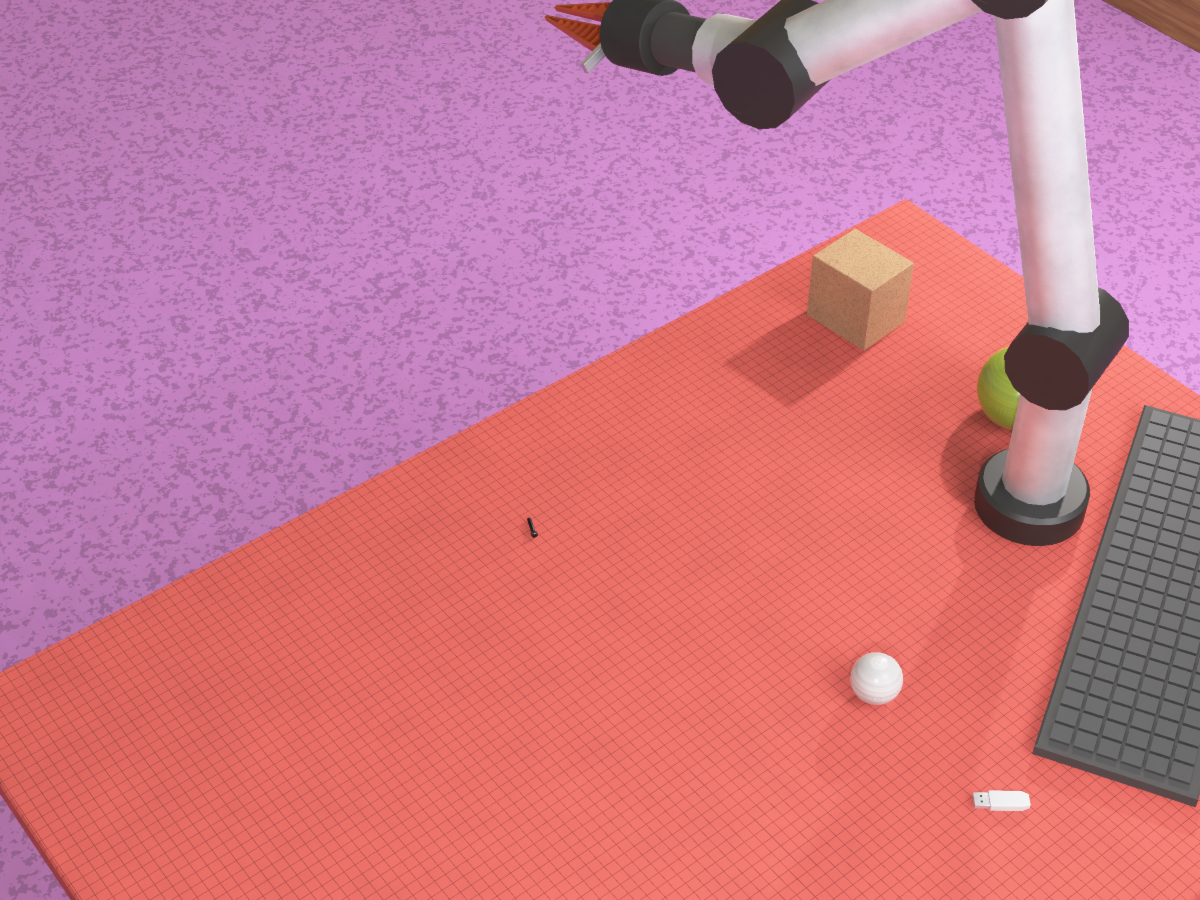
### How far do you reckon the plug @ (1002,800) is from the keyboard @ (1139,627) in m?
0.22

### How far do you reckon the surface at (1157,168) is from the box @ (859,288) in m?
1.52

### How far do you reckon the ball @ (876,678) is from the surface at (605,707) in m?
0.22

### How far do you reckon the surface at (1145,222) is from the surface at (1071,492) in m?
1.49

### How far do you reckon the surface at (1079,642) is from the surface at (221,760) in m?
0.71

